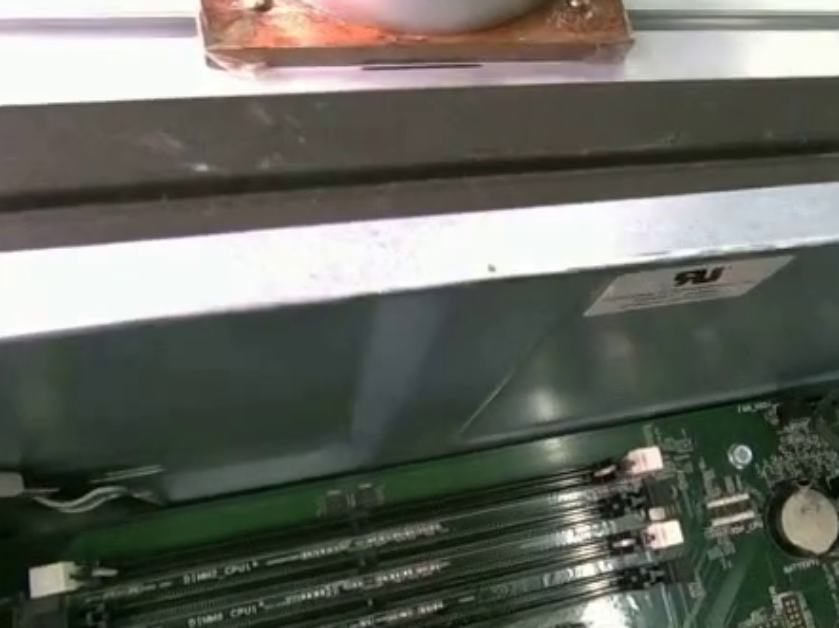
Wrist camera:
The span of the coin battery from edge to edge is 0.022 m.
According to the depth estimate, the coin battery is 0.227 m from the camera.
